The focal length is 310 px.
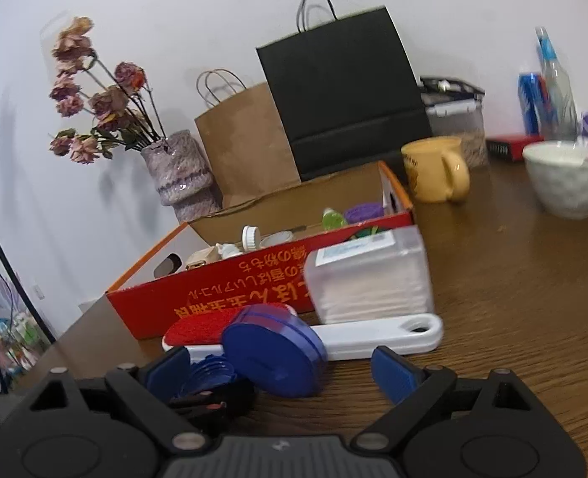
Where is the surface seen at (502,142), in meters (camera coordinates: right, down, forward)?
(0.389, -0.192, 0.473)

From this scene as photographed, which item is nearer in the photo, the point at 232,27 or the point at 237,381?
the point at 237,381

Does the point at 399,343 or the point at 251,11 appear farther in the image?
the point at 251,11

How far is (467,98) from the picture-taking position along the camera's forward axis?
447 mm

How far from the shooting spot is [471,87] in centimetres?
46.5

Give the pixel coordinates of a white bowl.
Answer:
(563,178)

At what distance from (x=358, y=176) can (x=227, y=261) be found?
0.829 ft

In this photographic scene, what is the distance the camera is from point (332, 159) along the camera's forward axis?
547 mm

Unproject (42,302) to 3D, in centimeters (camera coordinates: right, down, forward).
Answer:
(-139.4, 30.8, 129.6)

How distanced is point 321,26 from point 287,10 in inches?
6.02

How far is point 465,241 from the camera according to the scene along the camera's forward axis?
0.289 metres

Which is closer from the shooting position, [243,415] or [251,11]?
[243,415]

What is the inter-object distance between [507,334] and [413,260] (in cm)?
8.4

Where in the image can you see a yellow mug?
(437, 170)

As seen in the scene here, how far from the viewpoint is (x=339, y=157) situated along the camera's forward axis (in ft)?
1.780

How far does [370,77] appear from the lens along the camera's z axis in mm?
471

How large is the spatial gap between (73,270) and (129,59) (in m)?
0.885

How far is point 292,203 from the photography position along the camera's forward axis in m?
0.467

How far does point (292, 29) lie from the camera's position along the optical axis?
554 mm
